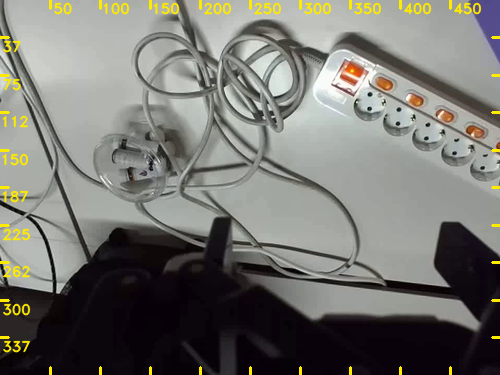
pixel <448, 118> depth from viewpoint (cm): 45.9
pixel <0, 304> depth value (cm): 100.1
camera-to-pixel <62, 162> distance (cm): 72.6
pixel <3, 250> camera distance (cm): 92.5
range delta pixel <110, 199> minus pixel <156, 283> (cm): 62.6
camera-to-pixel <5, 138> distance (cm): 72.9
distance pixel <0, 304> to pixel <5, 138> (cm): 51.0
